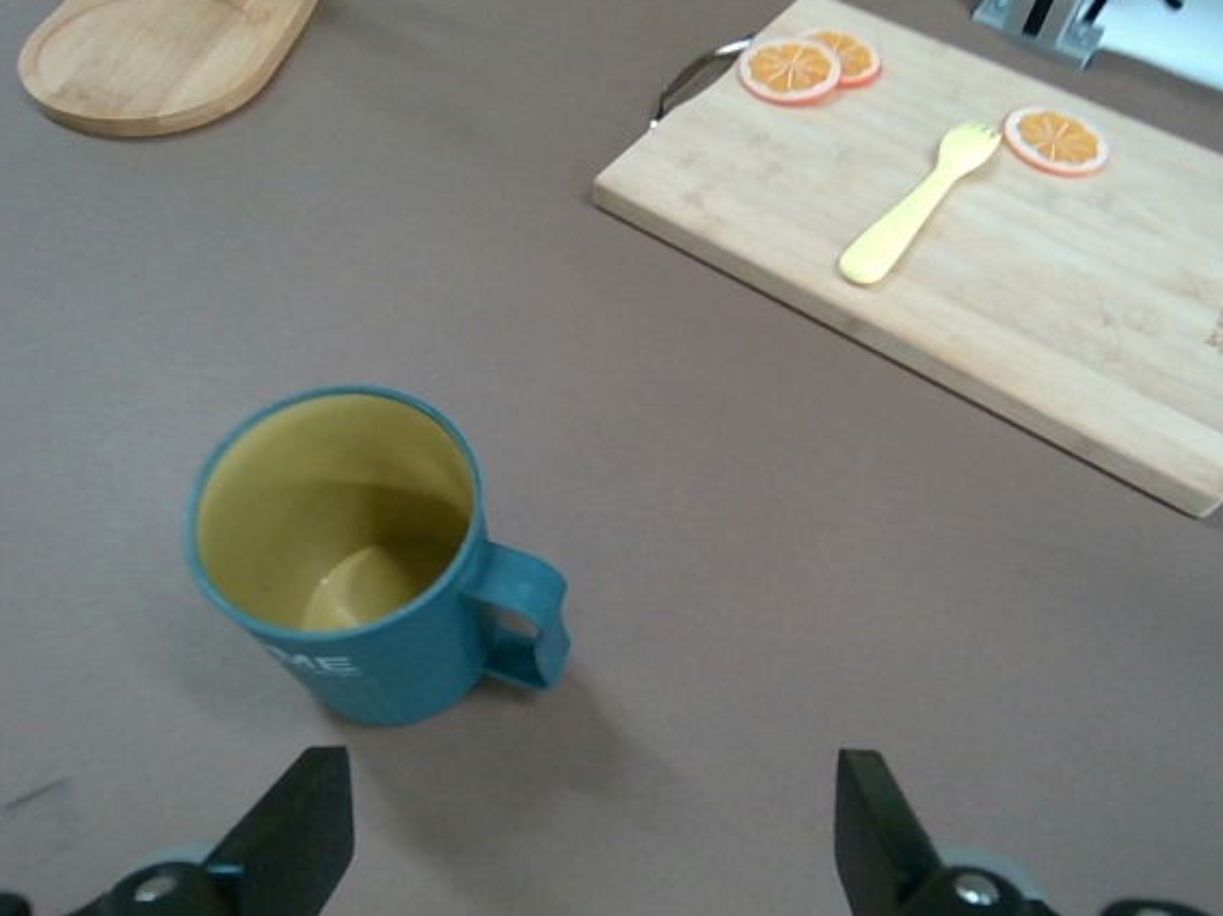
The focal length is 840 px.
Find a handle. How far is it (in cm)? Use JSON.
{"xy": [882, 245], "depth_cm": 40.9}
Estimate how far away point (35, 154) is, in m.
0.444
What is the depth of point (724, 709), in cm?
30.8
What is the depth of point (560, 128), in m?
0.478
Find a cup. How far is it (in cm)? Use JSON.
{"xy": [333, 536], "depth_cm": 30.6}
